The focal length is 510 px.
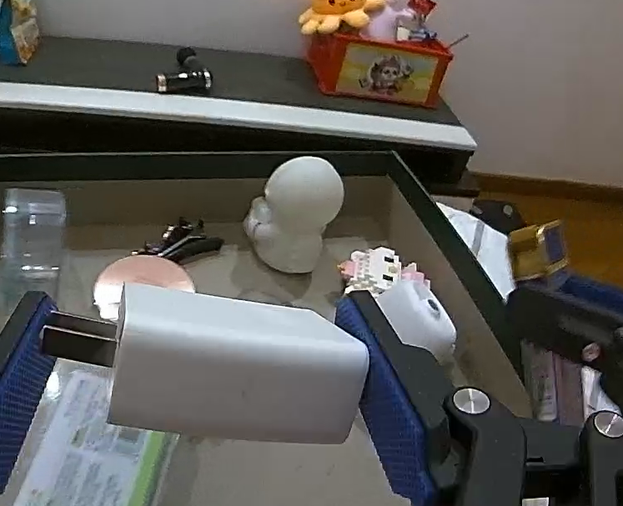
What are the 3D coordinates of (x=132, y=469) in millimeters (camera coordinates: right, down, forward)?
(-63, 85, 176)

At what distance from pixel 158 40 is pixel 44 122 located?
43.5 centimetres

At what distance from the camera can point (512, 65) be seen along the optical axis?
1511mm

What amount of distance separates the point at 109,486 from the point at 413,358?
13.3 centimetres

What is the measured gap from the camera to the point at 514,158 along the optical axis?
1.79 m

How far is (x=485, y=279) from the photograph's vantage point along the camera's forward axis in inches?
10.92

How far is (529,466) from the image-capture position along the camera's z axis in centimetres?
7.5

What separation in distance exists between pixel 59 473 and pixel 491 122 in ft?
5.66

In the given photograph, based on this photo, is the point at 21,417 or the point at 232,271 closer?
the point at 21,417

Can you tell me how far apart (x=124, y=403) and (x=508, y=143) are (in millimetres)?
1850

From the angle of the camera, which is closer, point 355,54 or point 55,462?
point 55,462

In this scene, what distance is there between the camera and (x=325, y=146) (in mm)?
1112

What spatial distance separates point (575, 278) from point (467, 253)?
122 millimetres

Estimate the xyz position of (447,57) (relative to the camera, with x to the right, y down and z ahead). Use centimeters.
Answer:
(35.7, -46.7, 119.3)

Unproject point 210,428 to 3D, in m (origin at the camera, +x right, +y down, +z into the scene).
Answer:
(-0.018, 0.034, 0.094)

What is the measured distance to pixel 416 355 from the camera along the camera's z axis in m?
0.10

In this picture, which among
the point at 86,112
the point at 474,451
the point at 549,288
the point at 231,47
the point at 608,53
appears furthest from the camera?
the point at 608,53

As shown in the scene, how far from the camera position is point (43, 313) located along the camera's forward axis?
0.329ft

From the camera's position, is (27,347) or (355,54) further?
(355,54)

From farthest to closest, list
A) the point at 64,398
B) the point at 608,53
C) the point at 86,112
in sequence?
the point at 608,53
the point at 86,112
the point at 64,398

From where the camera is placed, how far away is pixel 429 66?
1206mm

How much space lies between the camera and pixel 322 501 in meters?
0.22

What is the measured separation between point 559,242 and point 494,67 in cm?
153.7
